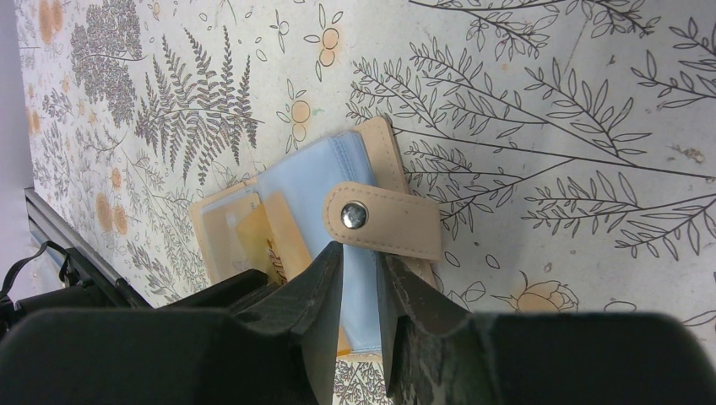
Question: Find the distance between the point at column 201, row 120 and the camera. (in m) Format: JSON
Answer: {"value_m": 0.232}

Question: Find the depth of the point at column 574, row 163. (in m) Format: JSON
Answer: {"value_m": 0.112}

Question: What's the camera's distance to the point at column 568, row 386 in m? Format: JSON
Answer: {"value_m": 0.029}

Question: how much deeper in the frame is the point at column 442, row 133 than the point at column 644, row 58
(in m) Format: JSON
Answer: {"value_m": 0.038}

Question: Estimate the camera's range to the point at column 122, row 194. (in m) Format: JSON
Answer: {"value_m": 0.325}

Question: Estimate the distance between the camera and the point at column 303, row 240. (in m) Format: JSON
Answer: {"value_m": 0.173}

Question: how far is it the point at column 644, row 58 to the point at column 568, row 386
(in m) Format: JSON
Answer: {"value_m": 0.107}

